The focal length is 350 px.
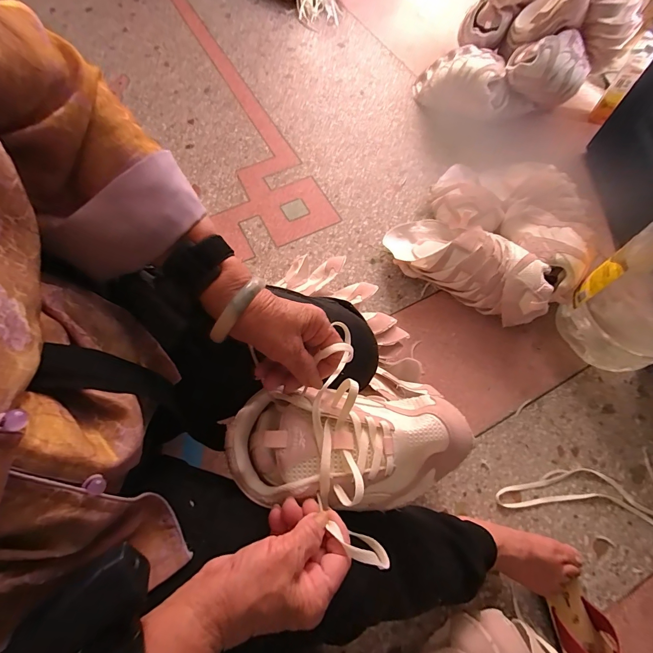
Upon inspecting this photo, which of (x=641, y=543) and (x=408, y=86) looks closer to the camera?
(x=641, y=543)

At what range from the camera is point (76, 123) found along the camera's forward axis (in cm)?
23.1

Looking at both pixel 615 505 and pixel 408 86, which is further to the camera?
pixel 408 86

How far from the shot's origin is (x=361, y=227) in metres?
0.908

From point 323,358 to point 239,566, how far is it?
0.557 feet

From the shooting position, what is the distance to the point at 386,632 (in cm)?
56.2

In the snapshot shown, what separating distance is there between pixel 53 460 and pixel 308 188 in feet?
2.932

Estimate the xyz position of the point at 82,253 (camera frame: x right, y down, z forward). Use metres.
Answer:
(-0.186, -0.056, 0.268)

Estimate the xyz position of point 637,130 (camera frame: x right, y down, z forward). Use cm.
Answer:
(75.9, -47.8, 85.6)

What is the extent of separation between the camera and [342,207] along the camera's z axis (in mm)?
933

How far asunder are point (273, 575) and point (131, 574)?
0.086m

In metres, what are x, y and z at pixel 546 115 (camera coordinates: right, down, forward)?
(0.665, -0.638, 1.059)

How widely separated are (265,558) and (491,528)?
48.0cm

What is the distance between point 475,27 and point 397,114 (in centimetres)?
31.7

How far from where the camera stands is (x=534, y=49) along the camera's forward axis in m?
0.869

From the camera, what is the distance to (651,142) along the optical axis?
82.7 centimetres

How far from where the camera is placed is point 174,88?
1.142 m

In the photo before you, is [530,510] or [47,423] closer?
[47,423]

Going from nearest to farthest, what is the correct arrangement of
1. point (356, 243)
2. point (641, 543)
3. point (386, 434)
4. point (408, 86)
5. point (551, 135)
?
point (386, 434) < point (641, 543) < point (356, 243) < point (551, 135) < point (408, 86)

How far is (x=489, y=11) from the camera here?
3.300 ft

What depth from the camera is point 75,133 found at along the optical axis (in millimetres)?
232

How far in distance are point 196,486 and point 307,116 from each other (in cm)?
109.0

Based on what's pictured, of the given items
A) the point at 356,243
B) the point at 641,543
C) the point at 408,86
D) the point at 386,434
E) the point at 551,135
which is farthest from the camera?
the point at 408,86
